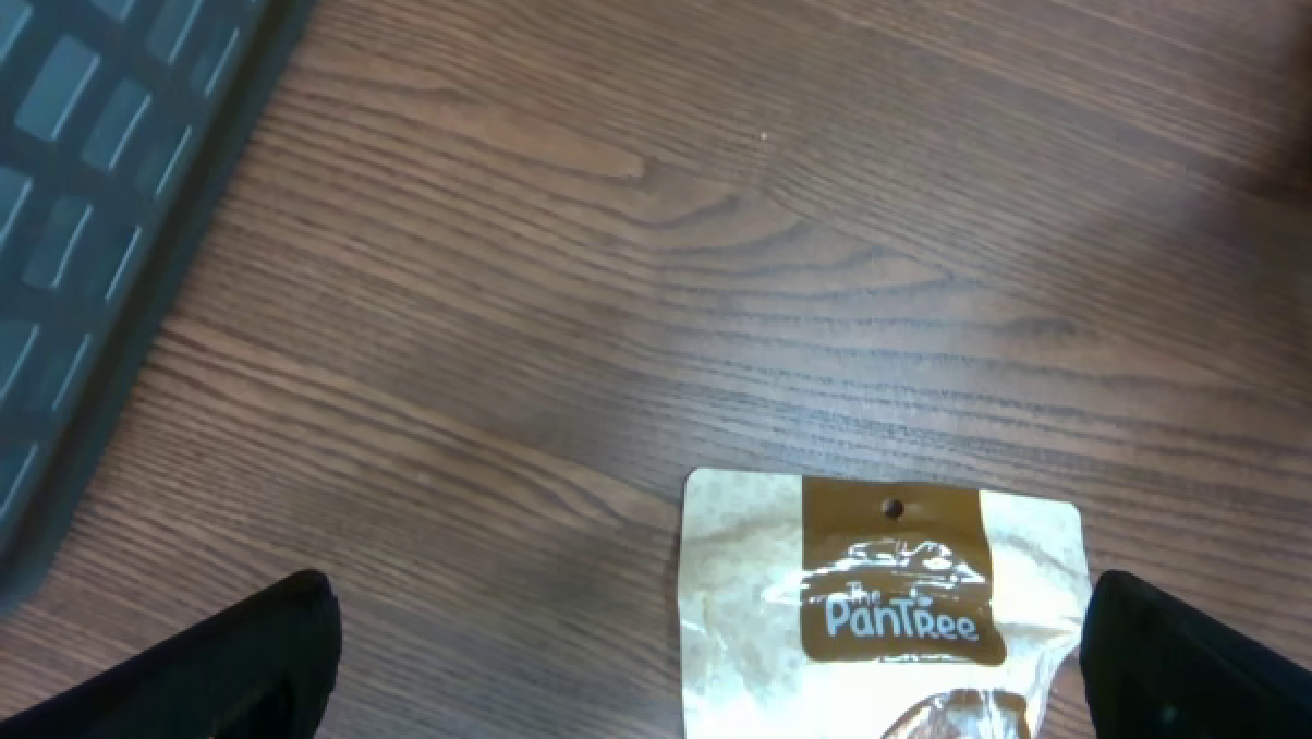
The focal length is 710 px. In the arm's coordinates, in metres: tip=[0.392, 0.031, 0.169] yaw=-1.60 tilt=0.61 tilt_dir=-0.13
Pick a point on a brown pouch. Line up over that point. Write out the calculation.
Brown pouch: pixel (883, 600)
Where the gripper would land: (662, 517)
Offset right in the image ≈ 0.077 m
Offset up in the image ≈ -0.027 m
Image right, in the arm's axes = (cos(yaw), sin(yaw)) = (cos(-1.60), sin(-1.60)) = (-0.029, -1.000)
Image up, in the arm's axes = (-sin(yaw), cos(yaw)) = (1.000, -0.029)
Move = offset right · image right + offset up · image up = 0.077 · (-0.029, -1.000) + (-0.027) · (1.000, -0.029) = (-0.029, -0.076) m
New position = tip + move = (0.392, 0.031) + (-0.029, -0.076) = (0.363, -0.045) m
Length of the move = √((-0.029)² + (-0.076)²) = 0.081 m
Lined up before the move (within 0.02 m)? 0.081 ≥ 0.02, so no
